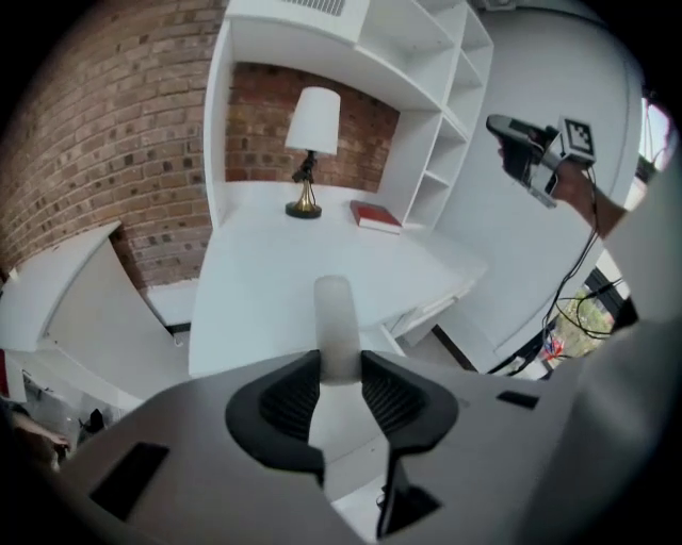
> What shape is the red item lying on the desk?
It is a flat rectangular block shape.
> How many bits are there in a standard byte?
Eight bits
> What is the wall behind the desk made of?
Brick
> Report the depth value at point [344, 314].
Point [344, 314] lies at roughly 0.121 meters from the camera.
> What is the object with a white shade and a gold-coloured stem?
A table lamp
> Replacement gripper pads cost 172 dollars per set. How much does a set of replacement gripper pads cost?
A set of replacement gripper pads costs 172 dollars.
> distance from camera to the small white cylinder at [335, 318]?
The depth of the small white cylinder at [335, 318] is 0.118 meters.
